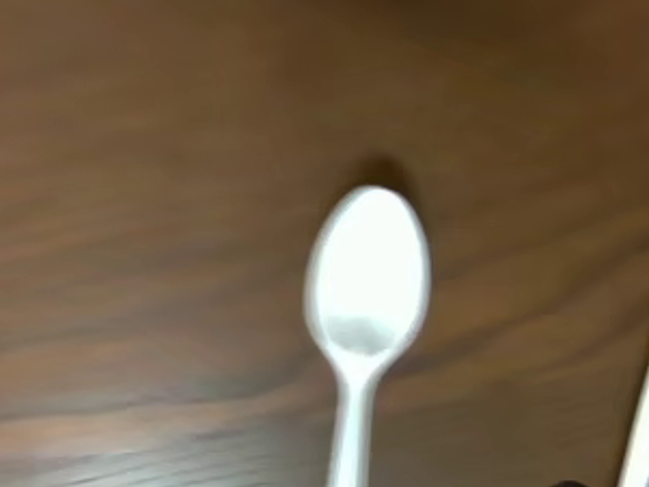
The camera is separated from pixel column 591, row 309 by 256 mm.
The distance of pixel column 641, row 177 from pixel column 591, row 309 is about 49 mm.
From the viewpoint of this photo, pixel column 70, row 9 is 237 mm away.
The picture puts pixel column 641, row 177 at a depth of 255 mm.
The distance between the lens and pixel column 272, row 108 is 244 mm.
